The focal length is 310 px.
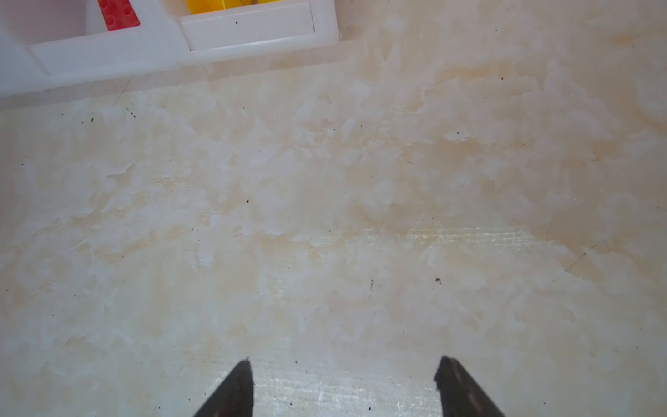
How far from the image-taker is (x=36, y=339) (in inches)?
10.39

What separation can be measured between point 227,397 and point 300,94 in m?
0.204

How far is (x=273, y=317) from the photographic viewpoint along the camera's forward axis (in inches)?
8.97

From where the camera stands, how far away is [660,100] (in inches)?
7.49

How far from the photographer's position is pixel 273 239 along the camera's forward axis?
0.233 m

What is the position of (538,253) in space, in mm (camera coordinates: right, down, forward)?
(136, 28, 198)

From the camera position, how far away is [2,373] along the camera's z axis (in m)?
0.267

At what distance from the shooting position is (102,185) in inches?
10.40

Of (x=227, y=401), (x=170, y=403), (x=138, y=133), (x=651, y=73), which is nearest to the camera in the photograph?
(x=227, y=401)

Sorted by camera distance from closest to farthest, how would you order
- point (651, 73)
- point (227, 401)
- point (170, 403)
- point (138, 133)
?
point (227, 401), point (651, 73), point (170, 403), point (138, 133)

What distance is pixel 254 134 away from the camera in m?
0.242

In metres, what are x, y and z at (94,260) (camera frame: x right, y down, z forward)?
(-0.196, 0.039, 0.260)

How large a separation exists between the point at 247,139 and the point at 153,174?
85mm

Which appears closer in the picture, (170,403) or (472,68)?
(472,68)

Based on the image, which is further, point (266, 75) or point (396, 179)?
point (266, 75)

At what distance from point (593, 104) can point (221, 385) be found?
25.9cm

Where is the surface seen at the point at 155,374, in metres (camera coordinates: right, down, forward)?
(-0.136, 0.119, 0.242)

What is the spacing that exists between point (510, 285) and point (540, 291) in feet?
0.061

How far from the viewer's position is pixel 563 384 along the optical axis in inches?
7.45

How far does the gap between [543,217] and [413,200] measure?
3.35 inches

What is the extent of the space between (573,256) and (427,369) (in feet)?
0.387

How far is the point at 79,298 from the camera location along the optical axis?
260 millimetres
